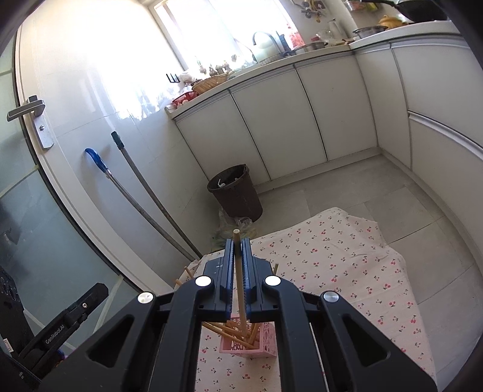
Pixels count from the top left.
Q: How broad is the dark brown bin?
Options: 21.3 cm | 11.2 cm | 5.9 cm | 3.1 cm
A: 21.3 cm
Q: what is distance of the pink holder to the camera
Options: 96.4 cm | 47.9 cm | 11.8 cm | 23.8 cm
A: 23.8 cm
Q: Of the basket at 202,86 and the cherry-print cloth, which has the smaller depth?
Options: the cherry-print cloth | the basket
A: the cherry-print cloth
